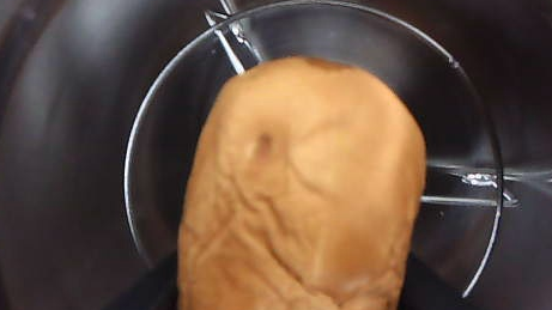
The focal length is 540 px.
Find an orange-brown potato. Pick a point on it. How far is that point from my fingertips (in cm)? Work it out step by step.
Where the fingertips would meet: pixel (286, 262), depth ≈ 12.3 cm
Orange-brown potato: pixel (297, 241), depth ≈ 8.9 cm
Forward = object depth - fingertip depth = 8.9 - 12.3 = -3.4 cm
Right of the fingertips ≈ 0.1 cm
Down from the fingertips ≈ -1.2 cm
Total distance = √(forward² + right² + down²) = √((-3.4)² + 0.1² + (-1.2)²) = 3.6 cm
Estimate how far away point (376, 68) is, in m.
0.14
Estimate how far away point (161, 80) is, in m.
0.14
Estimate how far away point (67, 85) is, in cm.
12.1
